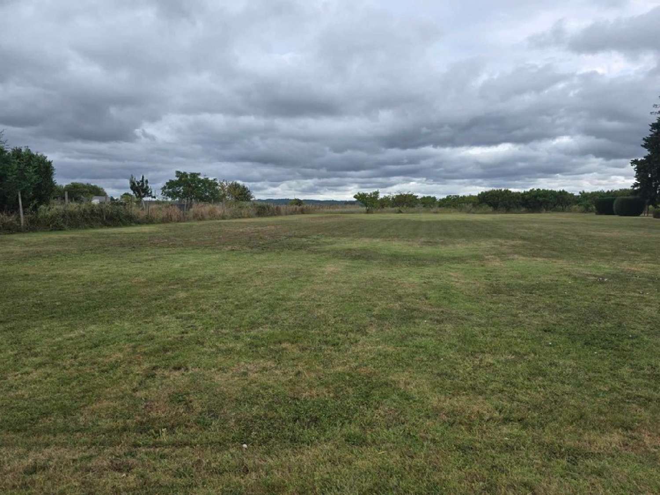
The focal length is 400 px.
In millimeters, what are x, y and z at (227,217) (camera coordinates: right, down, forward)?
(-8865, -2593, 34938)

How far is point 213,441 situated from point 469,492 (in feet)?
4.99

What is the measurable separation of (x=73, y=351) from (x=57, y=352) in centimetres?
14

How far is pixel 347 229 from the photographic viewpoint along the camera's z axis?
22.0 metres

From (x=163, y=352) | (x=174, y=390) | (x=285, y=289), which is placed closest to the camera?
(x=174, y=390)

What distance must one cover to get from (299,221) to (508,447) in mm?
28915

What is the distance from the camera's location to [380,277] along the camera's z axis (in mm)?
7867

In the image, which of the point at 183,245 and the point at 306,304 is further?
the point at 183,245

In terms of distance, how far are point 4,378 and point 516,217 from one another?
132 feet

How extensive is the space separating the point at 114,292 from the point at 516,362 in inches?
232

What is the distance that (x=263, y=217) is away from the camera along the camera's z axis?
40781 millimetres

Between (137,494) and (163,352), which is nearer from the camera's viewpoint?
(137,494)

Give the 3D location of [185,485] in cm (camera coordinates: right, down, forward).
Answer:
(-77, 127, 215)

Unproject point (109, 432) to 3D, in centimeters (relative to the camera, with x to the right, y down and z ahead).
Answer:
(-144, 121, 262)

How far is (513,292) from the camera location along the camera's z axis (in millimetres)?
6613

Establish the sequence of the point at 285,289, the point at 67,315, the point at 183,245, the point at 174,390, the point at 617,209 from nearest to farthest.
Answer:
the point at 174,390
the point at 67,315
the point at 285,289
the point at 183,245
the point at 617,209

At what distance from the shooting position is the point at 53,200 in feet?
74.6

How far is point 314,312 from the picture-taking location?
17.7ft

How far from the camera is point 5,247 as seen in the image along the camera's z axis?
12.2 meters

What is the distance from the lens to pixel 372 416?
2799 mm

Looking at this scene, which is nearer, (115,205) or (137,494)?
(137,494)

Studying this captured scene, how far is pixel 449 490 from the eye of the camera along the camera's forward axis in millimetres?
2082

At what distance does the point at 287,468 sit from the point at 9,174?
21.2 metres
